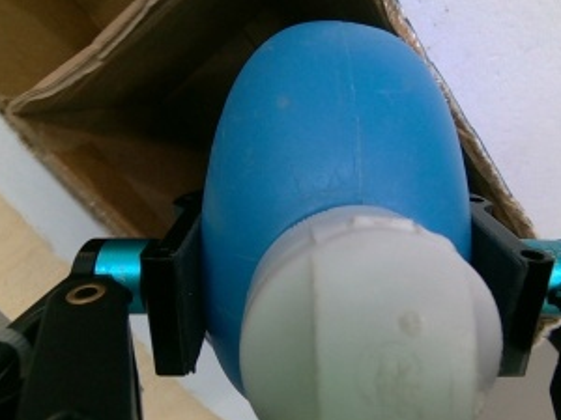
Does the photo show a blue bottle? yes
